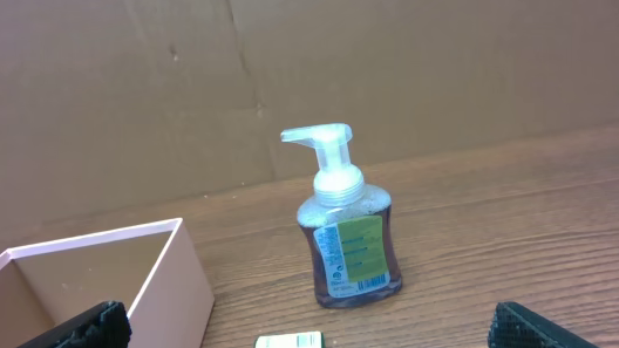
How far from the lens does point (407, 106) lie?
1.904 feet

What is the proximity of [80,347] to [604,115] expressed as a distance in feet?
2.358

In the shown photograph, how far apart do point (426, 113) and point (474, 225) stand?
21.8 cm

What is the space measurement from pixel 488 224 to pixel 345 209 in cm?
20.1

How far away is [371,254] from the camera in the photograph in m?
0.333

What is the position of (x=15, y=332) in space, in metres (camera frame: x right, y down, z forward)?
(-0.282, 0.152, 0.353)

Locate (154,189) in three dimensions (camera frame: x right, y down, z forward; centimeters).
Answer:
(-26.8, 2.6, 65.1)

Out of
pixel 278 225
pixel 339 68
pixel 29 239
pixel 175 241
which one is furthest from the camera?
pixel 29 239

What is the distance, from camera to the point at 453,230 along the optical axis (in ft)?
1.403

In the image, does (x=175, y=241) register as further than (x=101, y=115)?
No

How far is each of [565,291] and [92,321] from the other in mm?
363

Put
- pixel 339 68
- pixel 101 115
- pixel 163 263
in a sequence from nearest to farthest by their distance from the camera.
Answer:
pixel 163 263 < pixel 339 68 < pixel 101 115

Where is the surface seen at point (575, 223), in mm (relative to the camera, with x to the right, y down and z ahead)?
(277, 51, 396)

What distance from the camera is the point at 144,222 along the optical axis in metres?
0.612

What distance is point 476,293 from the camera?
1.105ft

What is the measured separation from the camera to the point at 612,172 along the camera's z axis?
0.469 meters

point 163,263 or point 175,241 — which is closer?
point 163,263

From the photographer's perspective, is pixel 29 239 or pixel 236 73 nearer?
pixel 236 73

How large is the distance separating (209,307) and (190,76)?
0.349 meters

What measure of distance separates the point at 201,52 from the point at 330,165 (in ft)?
1.123

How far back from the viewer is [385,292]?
351mm

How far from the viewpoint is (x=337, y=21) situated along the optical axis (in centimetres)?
53.4

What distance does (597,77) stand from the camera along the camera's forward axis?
559 mm
